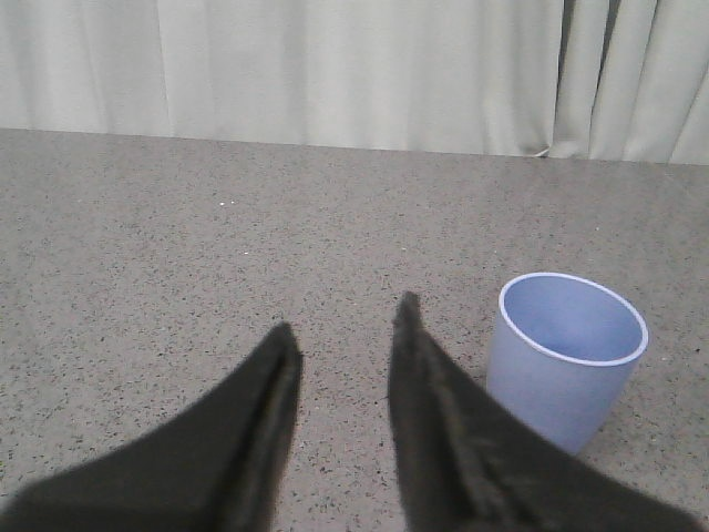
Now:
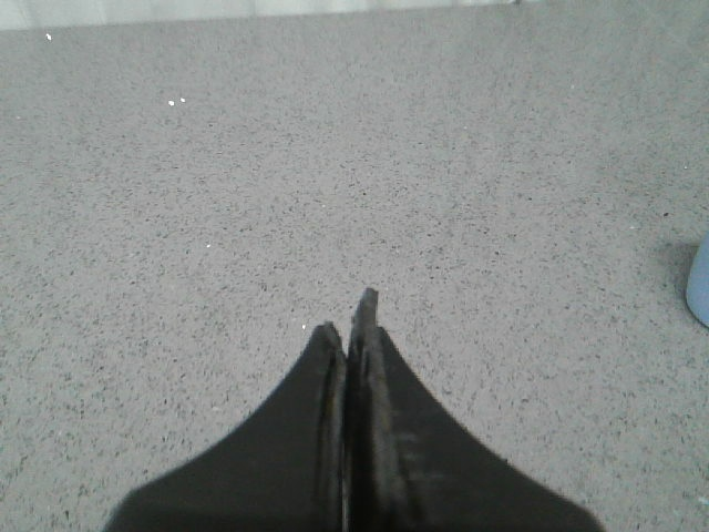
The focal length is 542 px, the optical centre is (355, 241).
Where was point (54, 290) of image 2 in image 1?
[82, 353]
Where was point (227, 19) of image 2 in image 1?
[280, 144]
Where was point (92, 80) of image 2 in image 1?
[152, 178]
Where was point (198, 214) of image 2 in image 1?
[233, 299]
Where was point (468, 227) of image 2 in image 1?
hidden
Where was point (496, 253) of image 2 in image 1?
hidden
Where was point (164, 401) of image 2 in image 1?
hidden
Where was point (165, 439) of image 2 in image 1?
hidden
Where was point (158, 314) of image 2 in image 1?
[181, 386]
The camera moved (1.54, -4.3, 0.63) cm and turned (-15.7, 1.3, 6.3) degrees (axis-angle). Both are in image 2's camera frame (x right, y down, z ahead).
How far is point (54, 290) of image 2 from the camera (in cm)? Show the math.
In image 1: (82, 353)
Lens distortion: small
With the camera's turn undone = (82, 353) rotated by (15.7, -1.3, -6.3) degrees = (79, 233)
Parallax in y = 233 - 290 = -57 px
Pixels from centre = 233 - 241 = -8 px
Depth = (focal length · move down - pixels from centre · move ahead) / parallax = (542 · (-4.3) - (-8) · 0.63) / (-57) = (-2330.6 - (-5.04)) / (-57) = -2325.56 / (-57) = 40.8 cm
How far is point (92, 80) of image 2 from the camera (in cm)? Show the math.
In image 1: (152, 178)
Lens distortion: small
With the camera's turn undone = (152, 178) rotated by (15.7, -1.3, -6.3) degrees = (109, 43)
Parallax in y = 43 - 80 = -37 px
Pixels from centre = 43 - 241 = -198 px
Depth = (focal length · move down - pixels from centre · move ahead) / parallax = (542 · (-4.3) - (-198) · 0.63) / (-37) = (-2330.6 - (-124.74)) / (-37) = -2205.86 / (-37) = 59.6 cm
